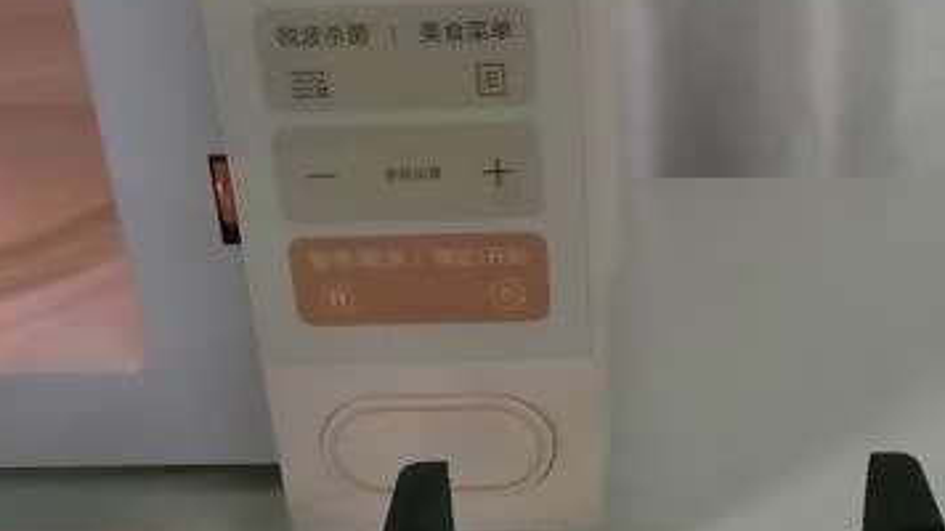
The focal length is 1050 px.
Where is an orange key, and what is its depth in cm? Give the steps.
Position in the image: (420, 277)
Opposite edges: (293, 283), (548, 275)
Size in the image = √((548 − 293)² + (283 − 275)²) = 255 px
True size ≈ 5.9 cm
Distance = focal length × true size / size in the image = 1050 × 5.9 / 255 = 24.3 cm
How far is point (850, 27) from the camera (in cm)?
56.7
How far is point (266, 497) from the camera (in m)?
0.30
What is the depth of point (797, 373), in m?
0.36
